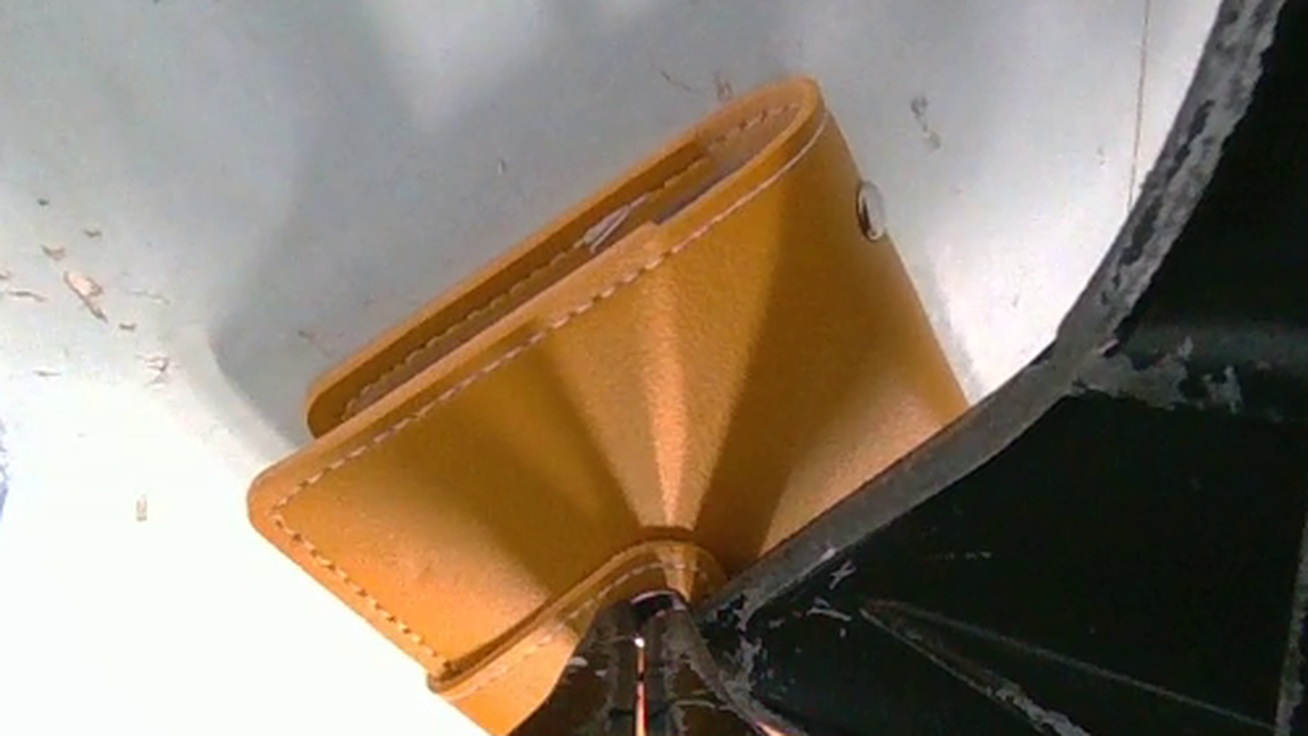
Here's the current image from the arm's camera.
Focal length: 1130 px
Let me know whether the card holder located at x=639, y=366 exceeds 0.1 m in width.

Nope

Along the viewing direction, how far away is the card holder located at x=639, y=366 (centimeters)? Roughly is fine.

13

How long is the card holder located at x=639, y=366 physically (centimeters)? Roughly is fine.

8

